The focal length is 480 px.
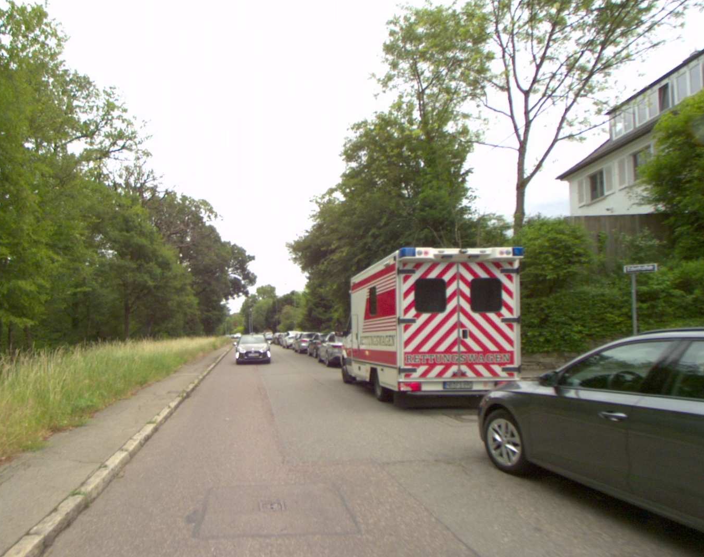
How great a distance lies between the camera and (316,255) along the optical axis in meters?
29.5

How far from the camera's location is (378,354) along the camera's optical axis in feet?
31.0

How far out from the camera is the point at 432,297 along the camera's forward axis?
12.6 meters

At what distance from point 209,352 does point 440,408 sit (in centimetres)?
2697

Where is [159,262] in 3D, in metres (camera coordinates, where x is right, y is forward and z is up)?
(-11.06, 25.95, 1.02)

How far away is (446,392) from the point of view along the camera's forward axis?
8.68 meters

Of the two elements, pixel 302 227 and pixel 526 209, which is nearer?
pixel 526 209

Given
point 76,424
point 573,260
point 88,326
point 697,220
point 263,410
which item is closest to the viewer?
point 76,424

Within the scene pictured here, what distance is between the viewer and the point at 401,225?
22888 mm

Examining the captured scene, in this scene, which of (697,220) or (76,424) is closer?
(76,424)

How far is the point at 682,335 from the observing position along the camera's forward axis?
14.8 meters

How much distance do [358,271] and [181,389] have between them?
1304 centimetres

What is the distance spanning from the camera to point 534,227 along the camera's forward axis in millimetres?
18183

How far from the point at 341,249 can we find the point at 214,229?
46540 mm

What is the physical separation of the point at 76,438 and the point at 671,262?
53.9 ft

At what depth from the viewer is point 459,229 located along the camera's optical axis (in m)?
20.2

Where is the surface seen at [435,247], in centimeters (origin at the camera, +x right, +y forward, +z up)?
(303, 2010, 114)

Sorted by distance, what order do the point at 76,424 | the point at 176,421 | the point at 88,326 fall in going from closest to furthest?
the point at 76,424, the point at 176,421, the point at 88,326

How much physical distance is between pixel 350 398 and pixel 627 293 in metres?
8.87

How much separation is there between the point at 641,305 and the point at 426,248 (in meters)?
7.31

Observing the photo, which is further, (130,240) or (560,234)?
(130,240)

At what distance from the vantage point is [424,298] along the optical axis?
41.4ft

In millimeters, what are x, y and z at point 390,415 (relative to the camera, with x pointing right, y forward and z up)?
(659, 8950, -2532)
